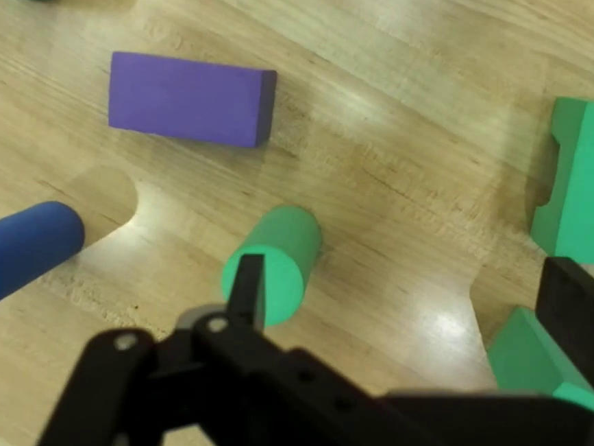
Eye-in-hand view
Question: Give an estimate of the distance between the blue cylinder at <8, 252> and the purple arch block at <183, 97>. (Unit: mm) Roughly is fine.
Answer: 118 millimeters.

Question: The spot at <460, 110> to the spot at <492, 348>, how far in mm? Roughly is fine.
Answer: 140 millimeters.

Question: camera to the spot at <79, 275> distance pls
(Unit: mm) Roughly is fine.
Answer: 329 millimeters.

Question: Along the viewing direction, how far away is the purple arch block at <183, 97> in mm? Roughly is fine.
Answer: 242 millimeters.

